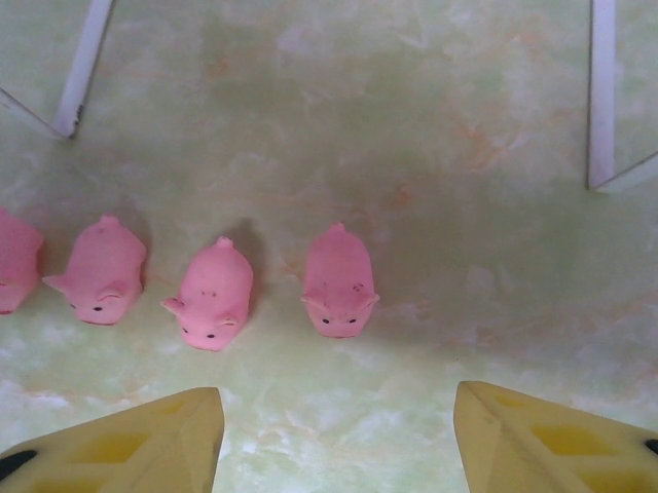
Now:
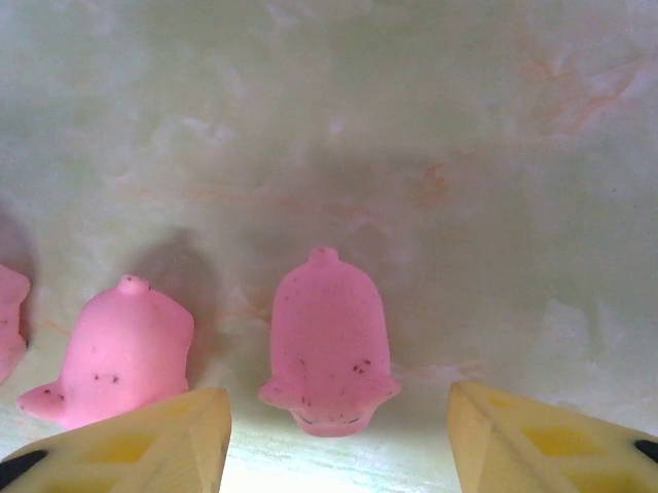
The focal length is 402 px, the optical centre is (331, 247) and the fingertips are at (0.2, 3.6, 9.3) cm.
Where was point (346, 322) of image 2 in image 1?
[350, 262]
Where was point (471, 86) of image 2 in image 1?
[422, 140]
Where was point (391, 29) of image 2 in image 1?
[375, 106]
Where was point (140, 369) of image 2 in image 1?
[228, 290]
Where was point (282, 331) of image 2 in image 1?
[312, 267]
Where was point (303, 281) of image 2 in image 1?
[325, 240]
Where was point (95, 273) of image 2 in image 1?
[188, 245]
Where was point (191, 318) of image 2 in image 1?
[252, 271]
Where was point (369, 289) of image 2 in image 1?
[363, 247]
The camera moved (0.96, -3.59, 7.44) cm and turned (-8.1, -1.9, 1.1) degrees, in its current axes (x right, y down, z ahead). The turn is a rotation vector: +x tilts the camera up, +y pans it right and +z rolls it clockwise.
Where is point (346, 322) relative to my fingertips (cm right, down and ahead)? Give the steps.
In image 1: (350, 262)
Lens distortion: small
With the camera's turn undone = (350, 262) rotated by (8.1, 1.9, -1.1) degrees = (363, 204)
Disparity in y = 204 - 322 = -118 px
Pixels from centre = 204 - 247 = -43 px
Depth = (focal length · move down - pixels from centre · move ahead) / disparity = (402 · (-3.59) - (-43) · 7.44) / (-118) = (-1443.18 - (-319.92)) / (-118) = -1123.26 / (-118) = 9.5 cm
Right of the camera = (x - centre x) · depth / focal length = (346 - 331) · 9.5 / 402 = 0.4 cm
Down from the camera = (y - centre y) · depth / focal length = (322 - 247) · 9.5 / 402 = 1.8 cm
Offset = (right, down, depth) - fingertips = (0.4, 1.8, 9.5) - (0.2, 3.6, 9.3) = (0.2, -1.8, 0.2) cm
Would the fingertips close on that exact spot? maybe
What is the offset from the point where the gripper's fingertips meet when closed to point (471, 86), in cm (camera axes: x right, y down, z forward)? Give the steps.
In image 1: (422, 140)
Lens distortion: small
With the camera's turn undone = (422, 140) rotated by (8.1, 1.9, -1.1) degrees = (438, 73)
Disparity in x = 438 - 471 = -33 px
Pixels from centre = 438 - 331 = 107 px
Depth = (focal length · move right - pixels from centre · move ahead) / disparity = (402 · 0.96 - 107 · 7.44) / (-33) = (385.92 - 796.08) / (-33) = -410.16 / (-33) = 12.4 cm
Right of the camera = (x - centre x) · depth / focal length = (471 - 331) · 12.4 / 402 = 4.3 cm
Down from the camera = (y - centre y) · depth / focal length = (86 - 247) · 12.4 / 402 = -5.0 cm
Offset = (right, down, depth) - fingertips = (4.3, -5.0, 12.4) - (0.2, 3.6, 9.3) = (4.1, -8.6, 3.1) cm
Would the fingertips close on that exact spot? no
